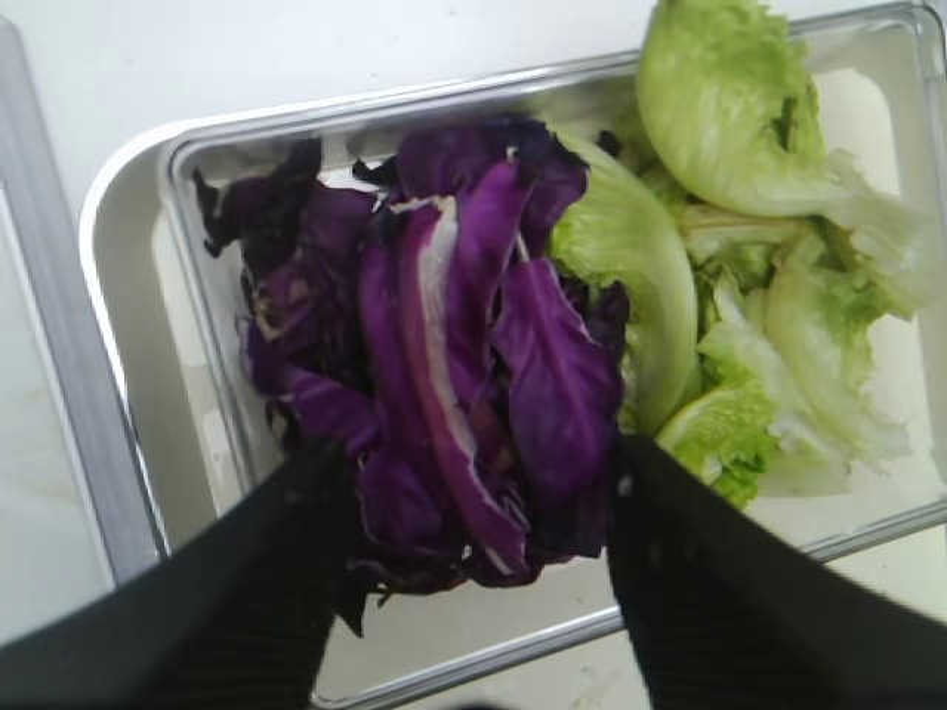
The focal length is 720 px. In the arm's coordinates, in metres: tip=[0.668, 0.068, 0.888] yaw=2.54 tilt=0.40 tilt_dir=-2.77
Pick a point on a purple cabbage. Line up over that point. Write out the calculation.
Purple cabbage: pixel (460, 372)
Spot straight below the gripper: (426, 427)
Offset right in the image: about 0.010 m
Offset up in the image: about 0.013 m
Image right, in the arm's axes = (cos(yaw), sin(yaw)) = (cos(2.54), sin(2.54)) = (-0.824, 0.566)
Image up, in the arm's axes = (-sin(yaw), cos(yaw)) = (-0.566, -0.824)
Move = offset right * image right + offset up * image up = 0.010 * (-0.824, 0.566) + 0.013 * (-0.566, -0.824) = (-0.016, -0.005) m
New position = tip + move = (0.668, 0.068) + (-0.016, -0.005) = (0.652, 0.063) m
Length of the move = sqrt((-0.016)^2 + (-0.005)^2) = 0.017 m
Lined up already (within 0.02 m)? 0.017 < 0.02, so yes
